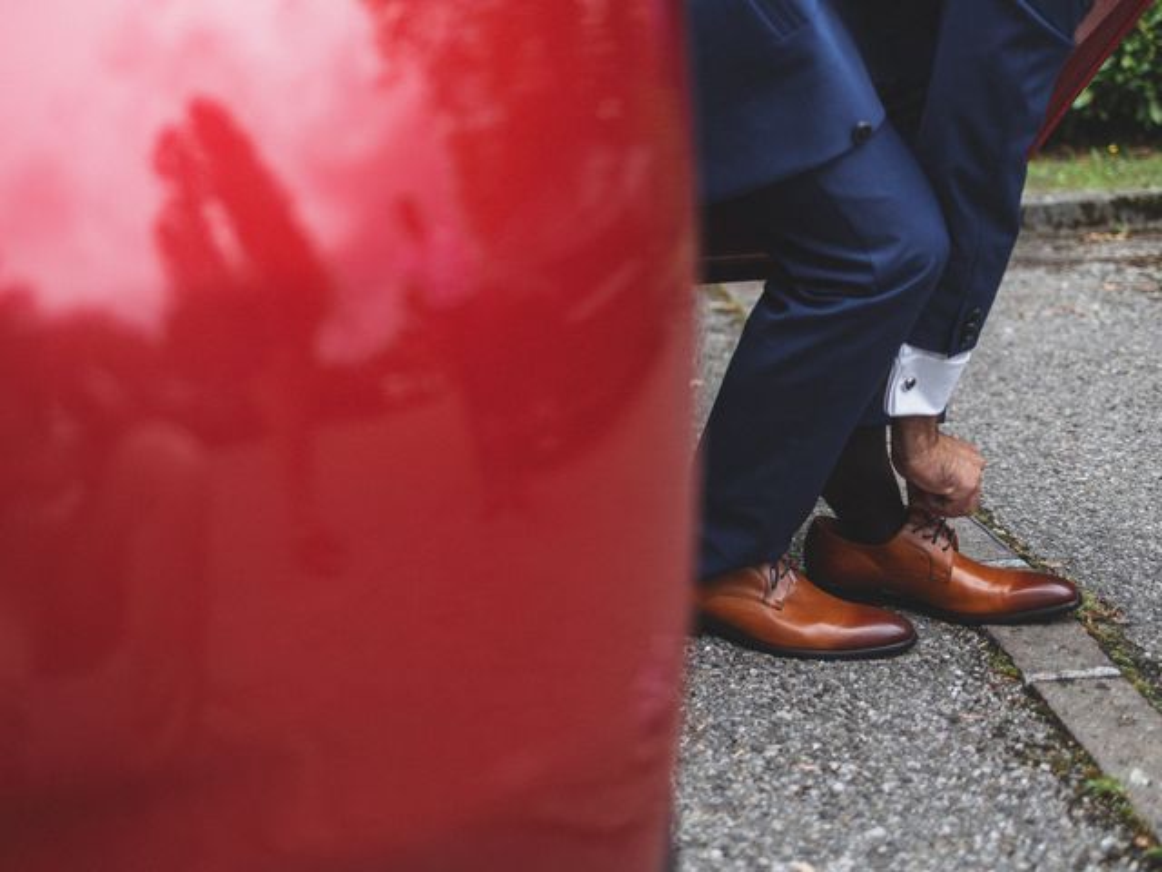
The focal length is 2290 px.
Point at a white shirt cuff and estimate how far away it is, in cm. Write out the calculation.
Position in the image: (923, 382)
Edges: (885, 407), (970, 351)
Apparent size = √((970 - 885)² + (407 - 351)²) = 102 px
Actual size ≈ 10.6 cm
Depth = focal length · actual size / apparent size = 2290 · 10.6 / 102 = 238.0 cm
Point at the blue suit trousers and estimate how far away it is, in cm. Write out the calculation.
Position in the image: (816, 340)
Edges: (710, 576), (896, 133)
Apparent size = √((896 - 710)² + (576 - 133)²) = 480 px
Actual size ≈ 47.6 cm
Depth = focal length · actual size / apparent size = 2290 · 47.6 / 480 = 227.1 cm
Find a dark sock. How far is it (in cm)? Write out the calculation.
Position in the image: (866, 489)
Edges: (861, 427), (870, 544)
Apparent size = √((870 - 861)² + (544 - 427)²) = 117 px
Actual size ≈ 12.9 cm
Depth = focal length · actual size / apparent size = 2290 · 12.9 / 117 = 252.5 cm
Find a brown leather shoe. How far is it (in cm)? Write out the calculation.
Position in the image: (932, 574)
Edges: (805, 549), (1077, 604)
Apparent size = √((1077 - 805)² + (604 - 549)²) = 278 px
Actual size ≈ 30.2 cm
Depth = focal length · actual size / apparent size = 2290 · 30.2 / 278 = 248.8 cm
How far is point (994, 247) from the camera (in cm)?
230.7
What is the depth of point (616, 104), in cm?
154.8
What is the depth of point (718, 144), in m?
2.19
